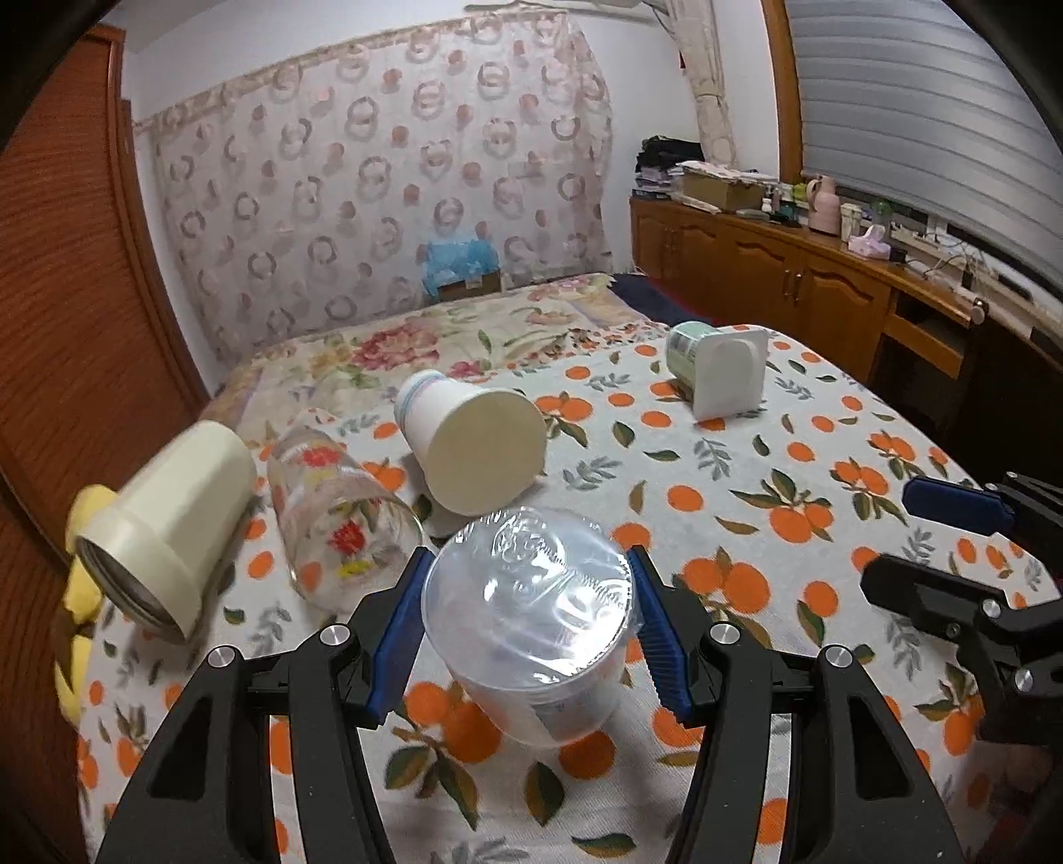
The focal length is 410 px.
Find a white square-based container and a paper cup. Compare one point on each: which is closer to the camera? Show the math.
White square-based container: at (723, 371), depth ≈ 25.3 cm
Paper cup: at (472, 452), depth ≈ 20.2 cm
Comparison: 20.2 < 25.3
Answer: paper cup
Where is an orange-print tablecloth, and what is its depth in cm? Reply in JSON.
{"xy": [763, 504], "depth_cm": 20.5}
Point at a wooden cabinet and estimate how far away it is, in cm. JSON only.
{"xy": [797, 299], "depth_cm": 114.1}
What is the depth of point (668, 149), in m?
1.541
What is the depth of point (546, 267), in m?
1.972
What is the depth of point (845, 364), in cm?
102.8
